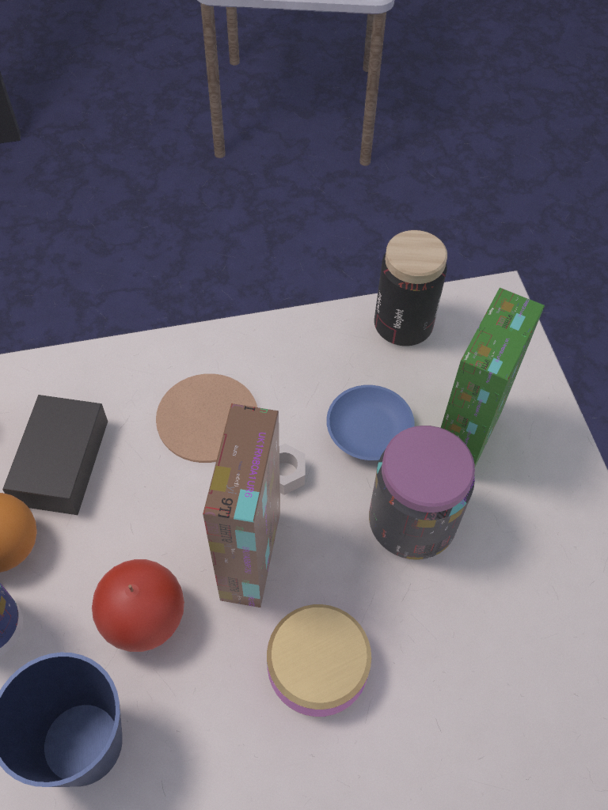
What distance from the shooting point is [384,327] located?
2.892 feet

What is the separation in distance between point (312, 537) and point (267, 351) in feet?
0.697

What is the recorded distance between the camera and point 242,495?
0.604m

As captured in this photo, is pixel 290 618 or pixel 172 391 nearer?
pixel 290 618

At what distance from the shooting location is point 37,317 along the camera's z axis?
1955 millimetres

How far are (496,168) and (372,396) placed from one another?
5.149 feet

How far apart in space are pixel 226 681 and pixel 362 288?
1411 millimetres

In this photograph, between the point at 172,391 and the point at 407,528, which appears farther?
the point at 172,391

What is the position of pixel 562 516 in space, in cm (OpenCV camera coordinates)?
(24.0, 10.3, 79.9)

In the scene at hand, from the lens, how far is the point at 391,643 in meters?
0.733

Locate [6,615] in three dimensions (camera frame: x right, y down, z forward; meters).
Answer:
(-0.241, 0.171, 0.695)

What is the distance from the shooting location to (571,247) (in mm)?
2094

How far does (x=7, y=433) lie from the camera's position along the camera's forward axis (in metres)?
0.836

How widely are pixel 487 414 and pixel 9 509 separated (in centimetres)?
41.2

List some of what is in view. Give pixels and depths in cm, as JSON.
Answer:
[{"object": "box", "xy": [490, 369], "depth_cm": 67.5}, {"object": "can", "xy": [318, 660], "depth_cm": 69.0}]

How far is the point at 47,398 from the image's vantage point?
81.7 centimetres

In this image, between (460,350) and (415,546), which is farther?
(460,350)

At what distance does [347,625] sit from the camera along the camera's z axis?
0.705 m
